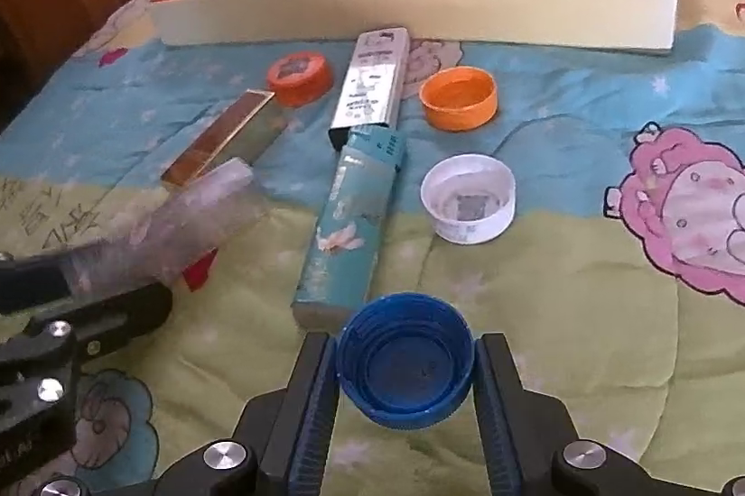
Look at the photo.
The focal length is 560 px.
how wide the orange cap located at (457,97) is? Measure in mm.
30 millimeters

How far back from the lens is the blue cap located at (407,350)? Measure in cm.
12.2 centimeters

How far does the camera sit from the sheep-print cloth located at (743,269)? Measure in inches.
6.0 inches

